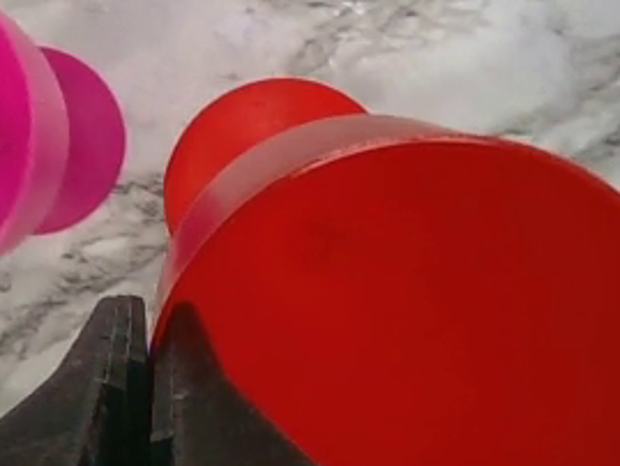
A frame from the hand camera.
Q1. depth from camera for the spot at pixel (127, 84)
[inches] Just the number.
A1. 13.8

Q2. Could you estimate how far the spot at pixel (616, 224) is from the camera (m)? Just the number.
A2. 0.154

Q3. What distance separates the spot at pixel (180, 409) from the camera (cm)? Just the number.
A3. 9.6

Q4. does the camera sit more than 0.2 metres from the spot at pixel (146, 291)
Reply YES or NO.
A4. YES

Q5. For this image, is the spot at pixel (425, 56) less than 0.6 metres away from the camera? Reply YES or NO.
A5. YES

